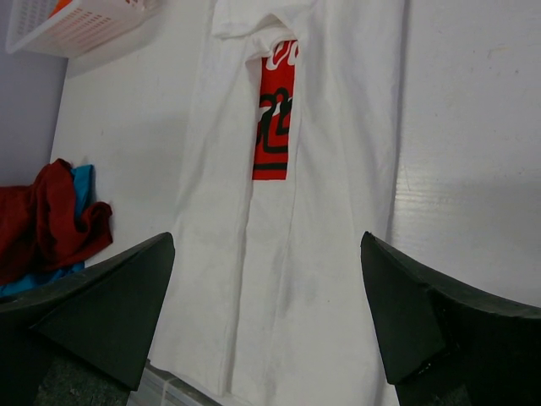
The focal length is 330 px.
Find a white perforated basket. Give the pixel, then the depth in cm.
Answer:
(76, 30), 54.3 cm

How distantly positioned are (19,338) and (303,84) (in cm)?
29.0

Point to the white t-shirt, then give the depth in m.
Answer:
[330, 279], 0.285 m

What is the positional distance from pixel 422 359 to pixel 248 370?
274 mm

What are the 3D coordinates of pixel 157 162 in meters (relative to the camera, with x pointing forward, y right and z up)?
(0.465, -0.168, 0.054)

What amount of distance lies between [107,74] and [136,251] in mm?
597

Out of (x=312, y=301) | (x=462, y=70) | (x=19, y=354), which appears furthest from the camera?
(x=312, y=301)

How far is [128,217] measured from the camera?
1.611ft

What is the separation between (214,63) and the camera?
1.355 ft

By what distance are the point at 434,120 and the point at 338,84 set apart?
87mm

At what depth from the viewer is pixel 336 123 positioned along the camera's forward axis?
290 millimetres

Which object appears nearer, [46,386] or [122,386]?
[46,386]

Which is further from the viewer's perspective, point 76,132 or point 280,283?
point 76,132

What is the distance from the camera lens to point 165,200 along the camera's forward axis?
1.457ft

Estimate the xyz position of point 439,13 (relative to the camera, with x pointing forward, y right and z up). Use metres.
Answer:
(0.260, 0.128, 0.148)

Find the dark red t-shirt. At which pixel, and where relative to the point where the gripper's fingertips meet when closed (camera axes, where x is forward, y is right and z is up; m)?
(42,220), offset (0.384, -0.376, -0.012)

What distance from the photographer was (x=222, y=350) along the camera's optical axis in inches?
13.36

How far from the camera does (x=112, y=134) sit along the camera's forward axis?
557 mm

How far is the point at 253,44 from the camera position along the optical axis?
0.369 meters

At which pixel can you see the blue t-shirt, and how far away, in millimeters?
(80,182), 559 millimeters

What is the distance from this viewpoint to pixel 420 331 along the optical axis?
0.086 meters
